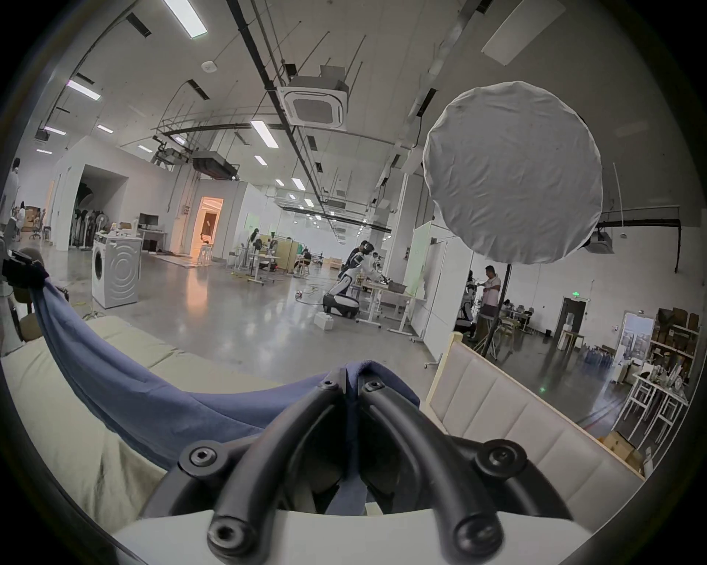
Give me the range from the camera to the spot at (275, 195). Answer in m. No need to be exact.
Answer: 7.13 metres
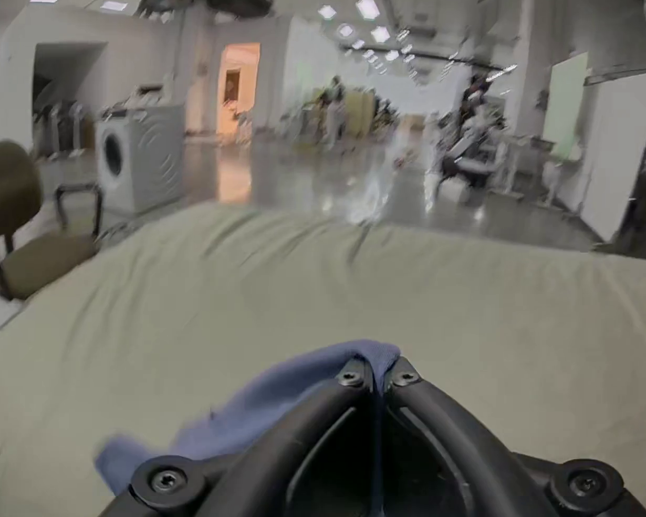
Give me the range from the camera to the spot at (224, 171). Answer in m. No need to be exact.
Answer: 3.87 metres
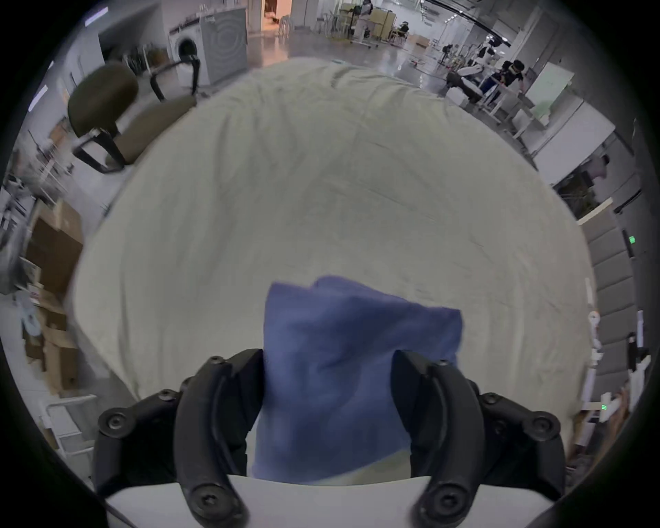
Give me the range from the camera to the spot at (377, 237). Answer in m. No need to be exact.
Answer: 0.22 metres
